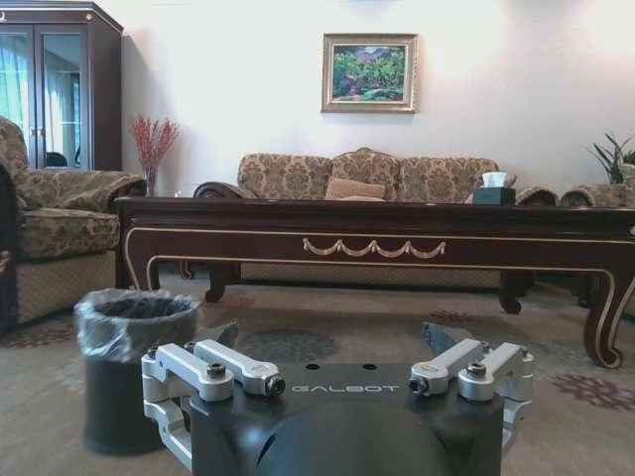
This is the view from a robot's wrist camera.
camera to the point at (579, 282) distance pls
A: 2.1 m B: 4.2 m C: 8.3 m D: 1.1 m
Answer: A
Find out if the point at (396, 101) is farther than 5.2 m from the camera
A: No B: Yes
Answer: A
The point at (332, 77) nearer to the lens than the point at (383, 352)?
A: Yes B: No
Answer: B
